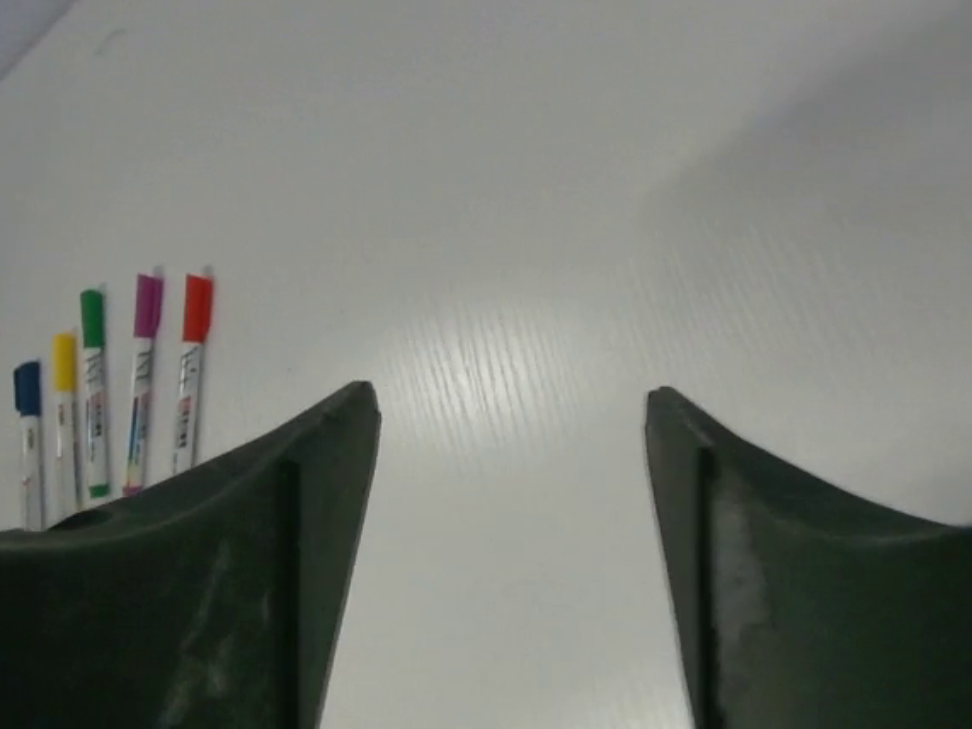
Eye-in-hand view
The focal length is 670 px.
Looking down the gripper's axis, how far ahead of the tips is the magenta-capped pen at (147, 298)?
approximately 7.6 in
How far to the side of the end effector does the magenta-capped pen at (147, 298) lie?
left 9.6 in
